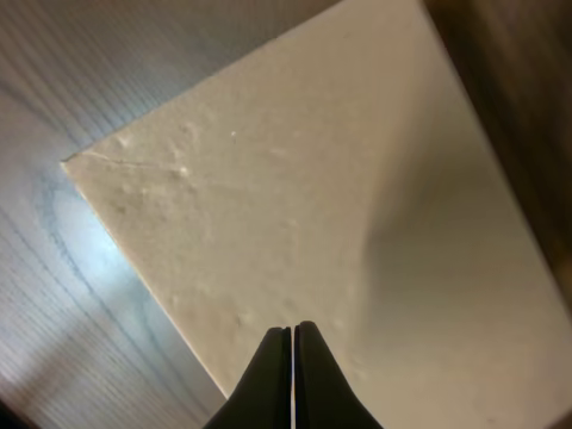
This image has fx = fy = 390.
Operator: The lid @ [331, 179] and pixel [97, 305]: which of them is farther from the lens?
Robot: Pixel [97, 305].
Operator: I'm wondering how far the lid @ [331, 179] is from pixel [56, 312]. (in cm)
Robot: Around 25.8 centimeters.
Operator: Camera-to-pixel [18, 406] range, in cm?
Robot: Around 31.3 centimeters.
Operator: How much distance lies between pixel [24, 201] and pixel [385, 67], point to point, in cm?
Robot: Around 26.2 centimeters.
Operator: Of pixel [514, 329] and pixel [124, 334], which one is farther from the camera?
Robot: Pixel [124, 334].
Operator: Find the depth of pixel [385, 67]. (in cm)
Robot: Around 13.4 centimeters.
